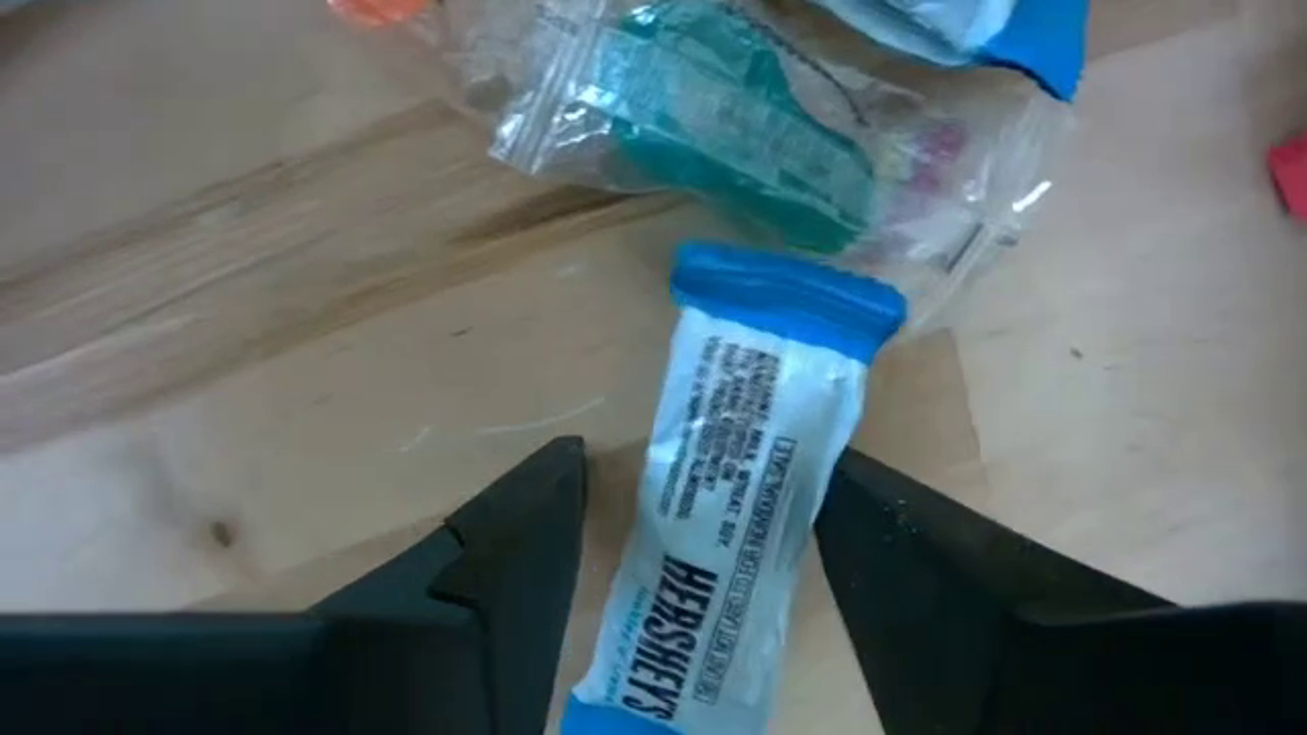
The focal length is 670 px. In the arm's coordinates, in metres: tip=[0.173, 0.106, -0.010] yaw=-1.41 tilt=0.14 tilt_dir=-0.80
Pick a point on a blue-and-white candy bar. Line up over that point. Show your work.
Blue-and-white candy bar: at (734, 501)
Spot straight below the gripper: (713, 475)
Error right in the image ≈ -0.001 m
Error up in the image ≈ 0.004 m
Image right, in the arm's axes = (cos(yaw), sin(yaw)) = (cos(-1.41), sin(-1.41)) = (0.160, -0.987)
Image up, in the arm's axes = (-sin(yaw), cos(yaw)) = (0.987, 0.160)
Move = error right × image right + error up × image up = -0.001 × (0.160, -0.987) + 0.004 × (0.987, 0.160) = (0.004, 0.002) m
Target = tip + move = (0.173, 0.106) + (0.004, 0.002) = (0.177, 0.108) m
Length of the move = √(0.004² + 0.002²) = 0.004 m
Already lined up (within 0.02 m)? 0.004 < 0.02, so yes
